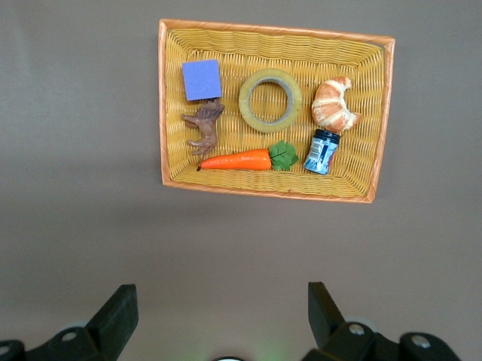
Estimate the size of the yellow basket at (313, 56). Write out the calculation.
Real size ≈ 39.3 cm
Edge pixels: (160, 103), (387, 120)
Size in pixels = √((387 - 160)² + (120 - 103)²) = 228 px
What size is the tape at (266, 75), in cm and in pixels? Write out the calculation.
Real size ≈ 11.0 cm
Edge pixels: (270, 68), (270, 131)
Size in pixels = 131 - 68 = 63 px
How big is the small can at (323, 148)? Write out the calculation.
Real size ≈ 7.7 cm
Edge pixels: (315, 171), (329, 131)
Size in pixels = √((329 - 315)² + (171 - 131)²) = 42 px
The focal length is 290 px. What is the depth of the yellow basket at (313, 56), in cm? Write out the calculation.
Depth = focal length · real size / size in pixels = 290 · 39.3 / 228 = 50.0 cm
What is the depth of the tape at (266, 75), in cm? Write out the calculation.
Depth = focal length · real size / size in pixels = 290 · 11.0 / 63 = 50.6 cm
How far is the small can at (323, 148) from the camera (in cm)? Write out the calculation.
Depth = focal length · real size / size in pixels = 290 · 7.7 / 42 = 53.2 cm
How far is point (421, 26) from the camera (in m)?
0.527
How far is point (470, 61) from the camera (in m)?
0.537
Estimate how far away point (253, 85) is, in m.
0.508
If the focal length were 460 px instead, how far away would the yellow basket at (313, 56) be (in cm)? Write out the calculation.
Depth = focal length · real size / size in pixels = 460 · 39.3 / 228 = 79.3 cm
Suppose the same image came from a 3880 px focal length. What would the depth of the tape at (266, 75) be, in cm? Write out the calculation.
Depth = focal length · real size / size in pixels = 3880 · 11.0 / 63 = 677.5 cm
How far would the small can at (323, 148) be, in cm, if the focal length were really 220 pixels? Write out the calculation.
Depth = focal length · real size / size in pixels = 220 · 7.7 / 42 = 40.3 cm
